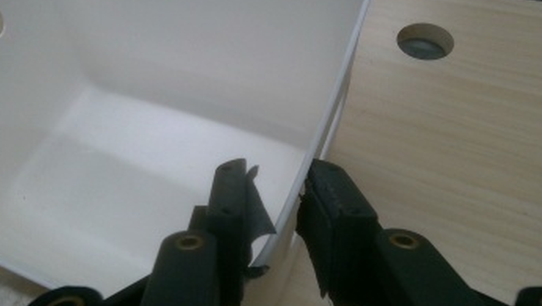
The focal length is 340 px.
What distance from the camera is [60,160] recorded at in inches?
10.88

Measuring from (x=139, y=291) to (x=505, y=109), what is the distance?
312 millimetres

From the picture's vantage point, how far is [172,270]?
0.06 meters

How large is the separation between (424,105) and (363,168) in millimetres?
80

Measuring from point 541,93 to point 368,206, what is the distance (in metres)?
0.29

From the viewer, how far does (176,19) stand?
25.3 centimetres

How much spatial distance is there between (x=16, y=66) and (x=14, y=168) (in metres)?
0.08

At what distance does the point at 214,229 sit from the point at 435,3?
0.37 m

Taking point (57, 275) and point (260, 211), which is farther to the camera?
point (57, 275)

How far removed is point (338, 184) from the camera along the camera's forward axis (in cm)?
8.6

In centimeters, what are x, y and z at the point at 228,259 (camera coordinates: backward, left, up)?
(-7.4, 0.9, -2.4)

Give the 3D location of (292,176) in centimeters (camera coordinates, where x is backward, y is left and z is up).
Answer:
(-26.1, -1.6, -1.8)

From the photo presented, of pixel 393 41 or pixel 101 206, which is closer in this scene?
pixel 101 206

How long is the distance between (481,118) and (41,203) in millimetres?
356

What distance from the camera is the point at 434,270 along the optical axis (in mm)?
62

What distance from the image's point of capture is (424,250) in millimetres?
68

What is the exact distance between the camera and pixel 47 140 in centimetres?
28.5

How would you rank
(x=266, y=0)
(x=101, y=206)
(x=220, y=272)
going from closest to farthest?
(x=220, y=272) → (x=266, y=0) → (x=101, y=206)

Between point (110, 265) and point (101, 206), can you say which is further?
point (101, 206)

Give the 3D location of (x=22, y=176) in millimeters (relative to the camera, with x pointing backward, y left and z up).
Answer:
(-269, 207, -20)

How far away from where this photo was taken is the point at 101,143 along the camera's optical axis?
28.5 centimetres

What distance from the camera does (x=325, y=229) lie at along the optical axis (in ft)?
0.25

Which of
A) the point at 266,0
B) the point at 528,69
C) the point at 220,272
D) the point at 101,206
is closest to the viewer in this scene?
the point at 220,272
